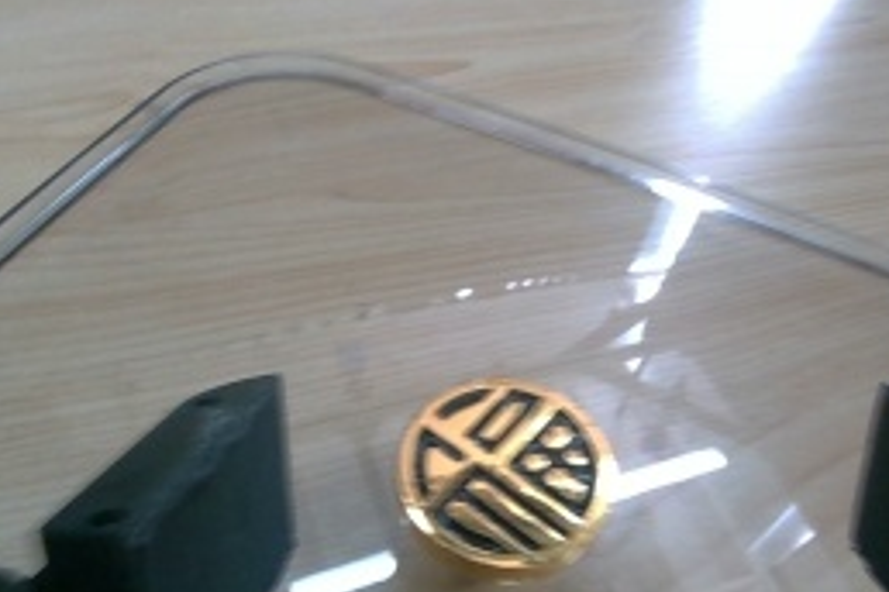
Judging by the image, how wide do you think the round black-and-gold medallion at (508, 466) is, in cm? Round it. 3
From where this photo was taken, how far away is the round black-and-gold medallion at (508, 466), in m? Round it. 0.11
